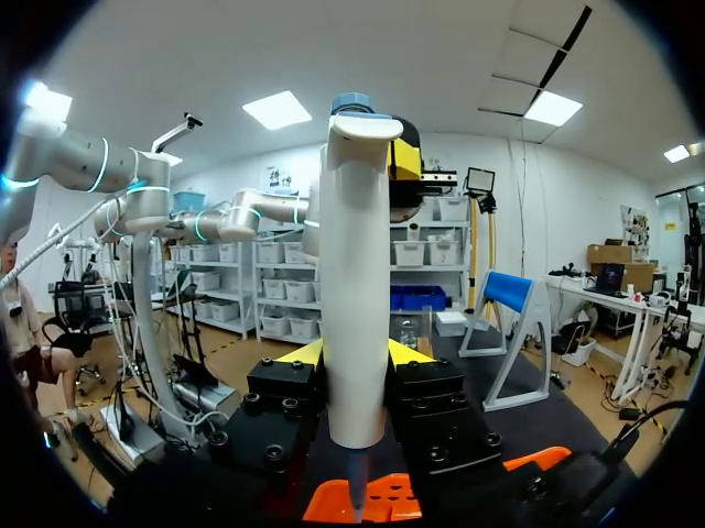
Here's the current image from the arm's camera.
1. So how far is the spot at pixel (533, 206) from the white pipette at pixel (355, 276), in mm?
3234 millimeters
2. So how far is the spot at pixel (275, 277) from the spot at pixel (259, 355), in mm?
1134 millimeters
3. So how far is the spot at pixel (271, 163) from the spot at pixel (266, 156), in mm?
180 millimeters
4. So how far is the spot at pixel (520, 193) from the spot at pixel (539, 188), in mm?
357 millimeters
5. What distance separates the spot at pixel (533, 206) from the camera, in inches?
90.9 inches
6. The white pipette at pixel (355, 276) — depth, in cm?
11.1 centimeters
